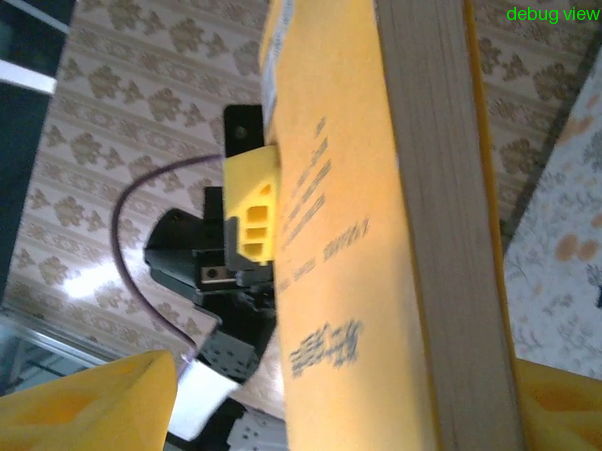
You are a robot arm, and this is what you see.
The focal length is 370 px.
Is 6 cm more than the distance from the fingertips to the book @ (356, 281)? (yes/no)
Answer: Yes.
